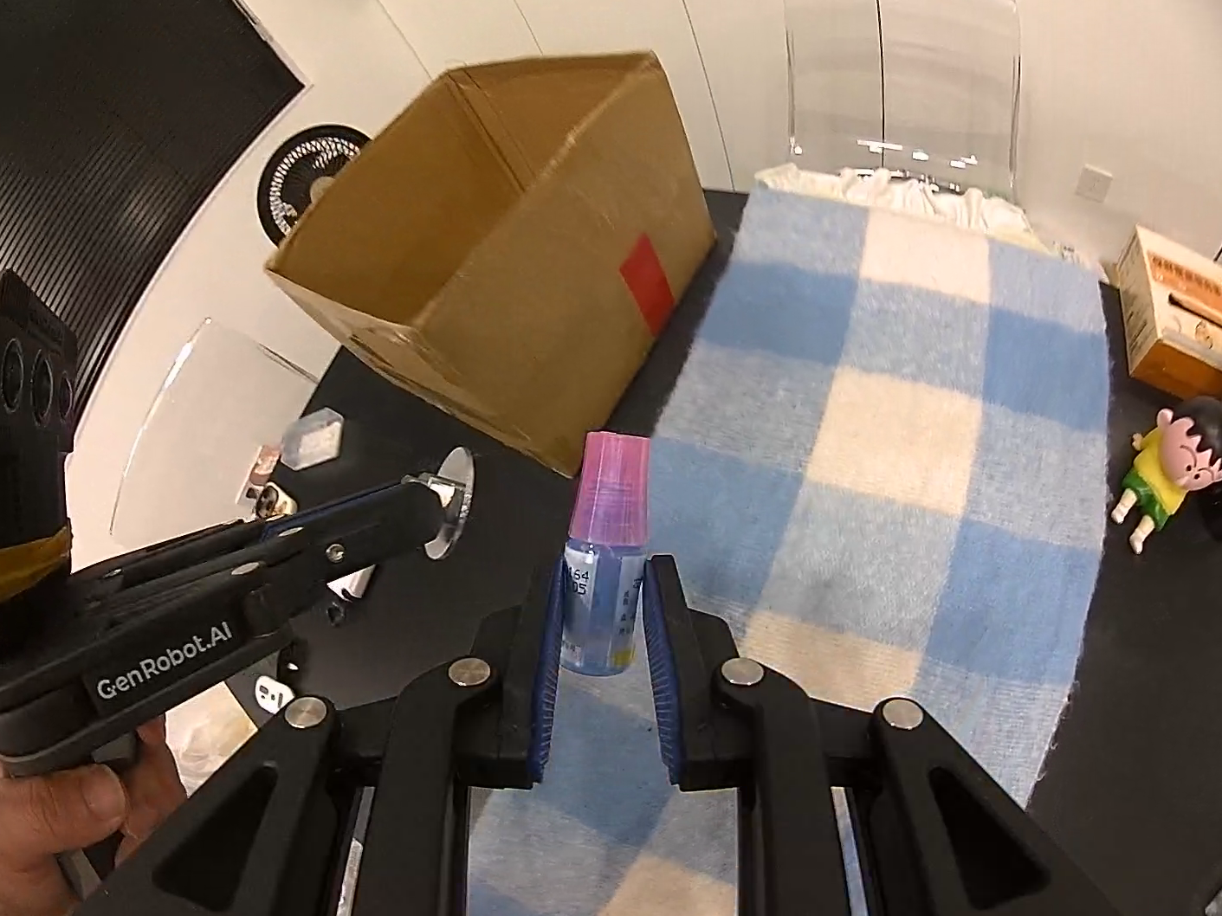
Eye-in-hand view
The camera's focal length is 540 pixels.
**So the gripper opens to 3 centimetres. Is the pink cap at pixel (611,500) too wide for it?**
no

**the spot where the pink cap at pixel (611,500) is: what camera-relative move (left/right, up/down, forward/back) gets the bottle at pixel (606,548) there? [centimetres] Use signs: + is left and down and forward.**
-0.1, -1.0, 0.4

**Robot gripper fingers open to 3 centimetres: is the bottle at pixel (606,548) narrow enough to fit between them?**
yes

